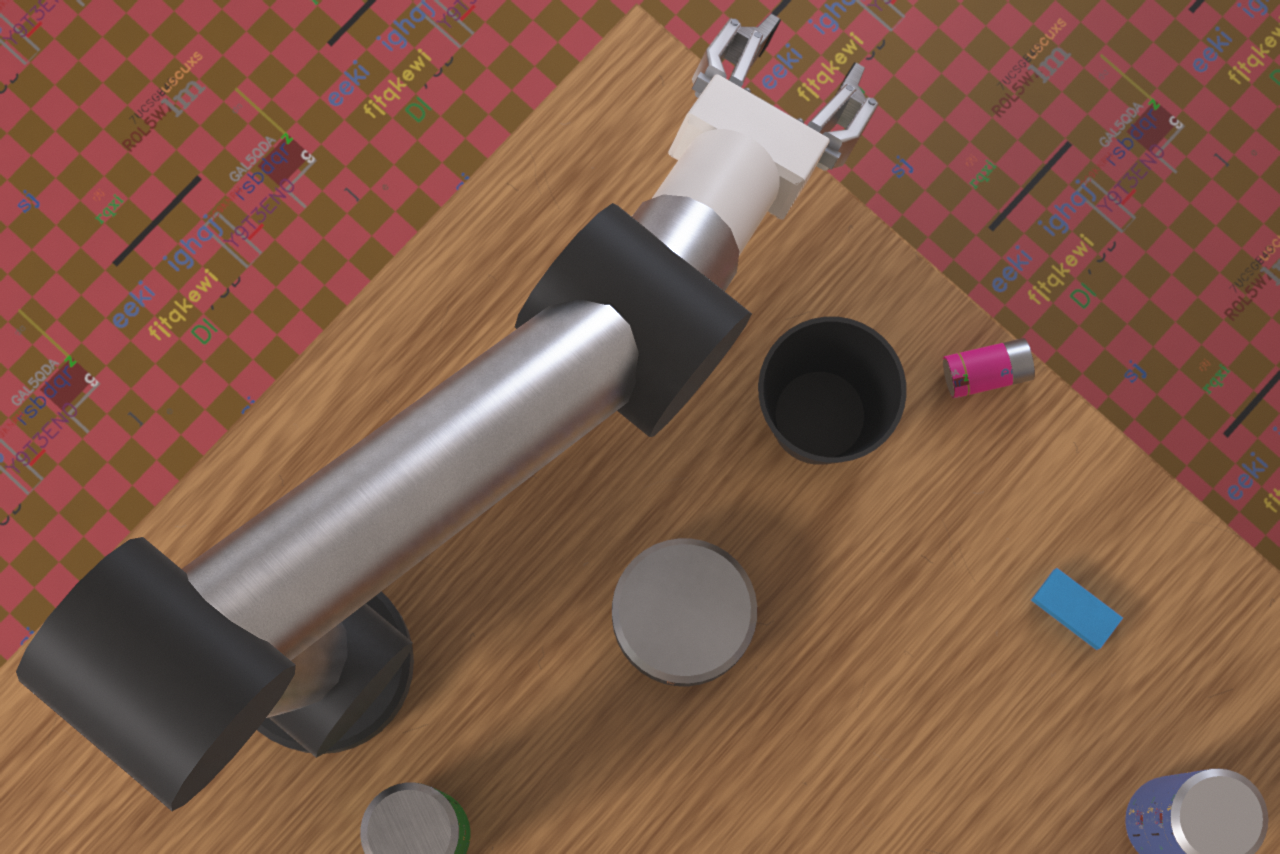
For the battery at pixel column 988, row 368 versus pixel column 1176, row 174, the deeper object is pixel column 1176, row 174.
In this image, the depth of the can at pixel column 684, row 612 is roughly 154 cm.
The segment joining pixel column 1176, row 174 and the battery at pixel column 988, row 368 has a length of 74 cm.
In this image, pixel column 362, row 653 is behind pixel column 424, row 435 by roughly 20 cm.
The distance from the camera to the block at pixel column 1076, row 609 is 156 cm.
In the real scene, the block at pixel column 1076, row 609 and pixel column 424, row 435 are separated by 50 cm, point to point.
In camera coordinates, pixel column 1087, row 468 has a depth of 159 cm.
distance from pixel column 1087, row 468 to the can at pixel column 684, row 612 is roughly 26 cm
